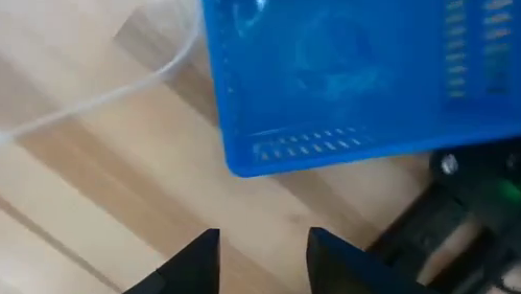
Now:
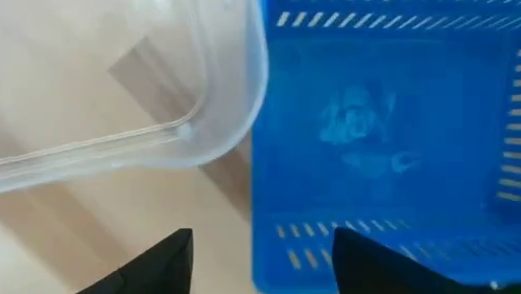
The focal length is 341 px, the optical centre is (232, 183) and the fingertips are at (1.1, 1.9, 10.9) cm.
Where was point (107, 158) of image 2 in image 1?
[106, 95]
